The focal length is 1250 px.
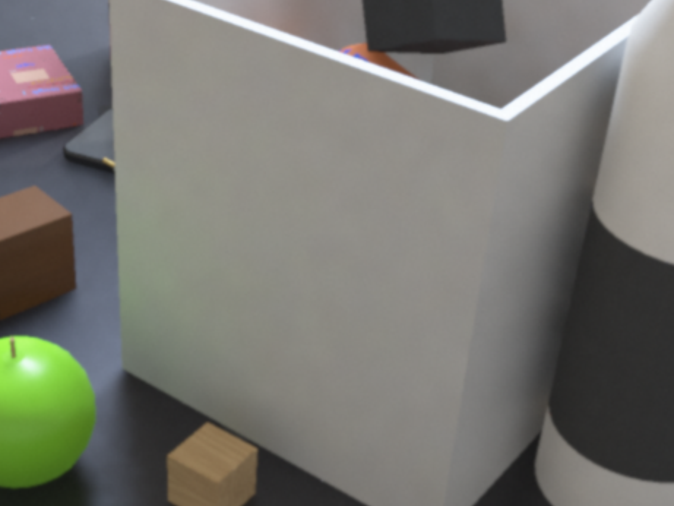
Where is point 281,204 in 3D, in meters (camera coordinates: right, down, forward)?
(-0.024, -0.021, 0.546)

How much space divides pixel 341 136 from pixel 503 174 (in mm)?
72

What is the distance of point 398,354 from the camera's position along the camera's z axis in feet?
1.782

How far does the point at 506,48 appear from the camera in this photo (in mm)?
794

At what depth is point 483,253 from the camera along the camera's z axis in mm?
493

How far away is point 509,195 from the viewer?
1.607 feet

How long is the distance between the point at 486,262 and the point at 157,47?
0.577ft

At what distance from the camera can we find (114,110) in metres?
0.585

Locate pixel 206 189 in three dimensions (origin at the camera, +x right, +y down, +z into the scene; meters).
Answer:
(-0.060, -0.029, 0.571)

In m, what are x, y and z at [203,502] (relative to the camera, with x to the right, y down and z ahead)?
(-0.062, 0.116, 0.575)

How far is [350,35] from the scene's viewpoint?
72.9 centimetres

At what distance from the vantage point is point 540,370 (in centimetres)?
61.2

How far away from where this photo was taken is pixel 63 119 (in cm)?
88.8

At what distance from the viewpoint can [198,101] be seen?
1.804 feet
